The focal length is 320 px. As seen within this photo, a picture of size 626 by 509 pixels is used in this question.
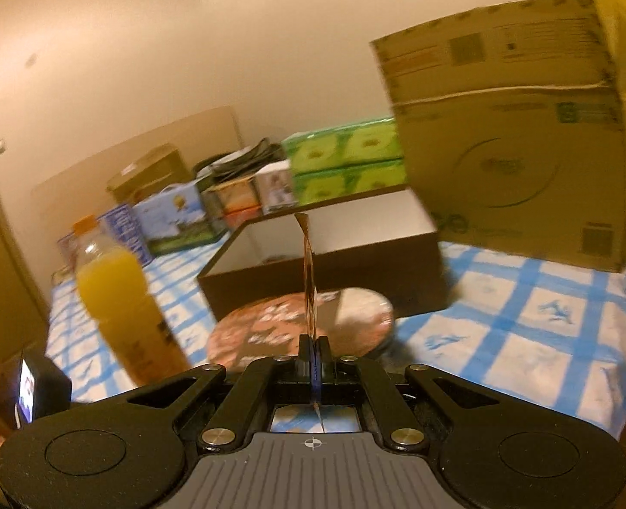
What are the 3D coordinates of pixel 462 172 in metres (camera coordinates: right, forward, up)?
(0.247, 0.486, 0.138)

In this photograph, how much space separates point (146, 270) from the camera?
3.099 ft

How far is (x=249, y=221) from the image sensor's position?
665mm

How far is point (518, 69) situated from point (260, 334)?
1.574ft

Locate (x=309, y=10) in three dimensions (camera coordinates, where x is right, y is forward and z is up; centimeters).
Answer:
(-1.2, 115.8, 111.1)

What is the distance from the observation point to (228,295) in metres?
0.45

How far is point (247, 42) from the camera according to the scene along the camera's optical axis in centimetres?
152.3

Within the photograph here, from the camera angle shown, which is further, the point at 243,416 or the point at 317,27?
the point at 317,27

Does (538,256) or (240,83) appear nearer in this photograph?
(538,256)

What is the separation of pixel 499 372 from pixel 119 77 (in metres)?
2.14

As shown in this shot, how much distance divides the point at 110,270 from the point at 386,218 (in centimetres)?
49.1

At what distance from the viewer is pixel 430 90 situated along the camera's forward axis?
1.480ft

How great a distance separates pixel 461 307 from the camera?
40.6 centimetres

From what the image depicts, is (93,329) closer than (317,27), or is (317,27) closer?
(93,329)

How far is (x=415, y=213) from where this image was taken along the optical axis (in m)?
0.59

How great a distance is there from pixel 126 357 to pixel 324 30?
142.1 centimetres

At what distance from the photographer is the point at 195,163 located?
183.2 centimetres

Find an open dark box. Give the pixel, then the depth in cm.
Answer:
(326, 261), 40.4 cm
